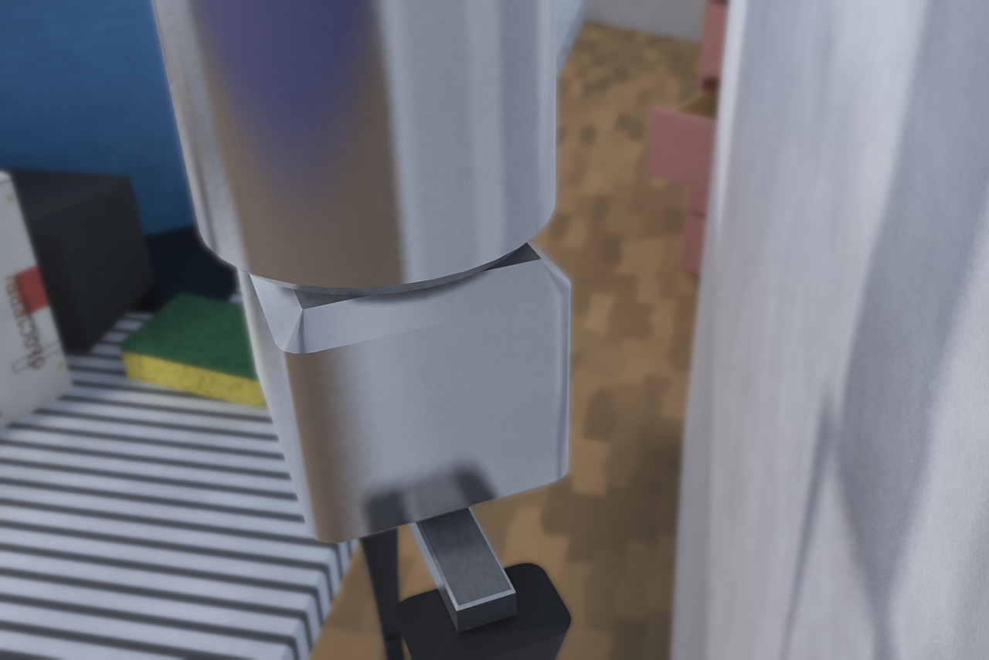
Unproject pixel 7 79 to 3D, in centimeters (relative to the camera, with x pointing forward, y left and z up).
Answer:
(71.7, 34.8, 17.9)

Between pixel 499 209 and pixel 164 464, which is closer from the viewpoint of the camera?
pixel 499 209

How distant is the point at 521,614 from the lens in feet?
0.54

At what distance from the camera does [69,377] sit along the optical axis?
635 millimetres

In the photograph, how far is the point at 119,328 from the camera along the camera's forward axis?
27.65 inches

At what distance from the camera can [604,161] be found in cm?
295.4

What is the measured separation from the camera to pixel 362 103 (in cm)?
12.9

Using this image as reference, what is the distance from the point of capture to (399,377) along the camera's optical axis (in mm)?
151

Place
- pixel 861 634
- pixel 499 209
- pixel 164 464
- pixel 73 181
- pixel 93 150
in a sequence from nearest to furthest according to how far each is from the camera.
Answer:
pixel 499 209, pixel 861 634, pixel 164 464, pixel 73 181, pixel 93 150

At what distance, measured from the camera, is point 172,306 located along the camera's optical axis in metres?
0.67

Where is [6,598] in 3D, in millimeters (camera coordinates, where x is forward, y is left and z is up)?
(493, 240, -132)

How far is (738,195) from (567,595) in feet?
2.99

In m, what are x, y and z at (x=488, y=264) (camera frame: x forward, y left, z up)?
(0.151, 0.001, 0.010)

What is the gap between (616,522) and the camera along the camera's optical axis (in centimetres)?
167.5

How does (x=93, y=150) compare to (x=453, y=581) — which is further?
(x=93, y=150)

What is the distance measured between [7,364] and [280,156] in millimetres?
533

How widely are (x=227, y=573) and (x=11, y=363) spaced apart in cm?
20.8

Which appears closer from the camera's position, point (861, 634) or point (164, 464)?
point (861, 634)

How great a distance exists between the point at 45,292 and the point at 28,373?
66 mm

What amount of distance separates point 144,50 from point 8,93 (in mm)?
100

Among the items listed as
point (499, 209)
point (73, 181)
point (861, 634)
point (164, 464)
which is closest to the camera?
point (499, 209)

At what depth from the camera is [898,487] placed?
18.6 cm

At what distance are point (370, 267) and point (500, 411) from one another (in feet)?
0.12
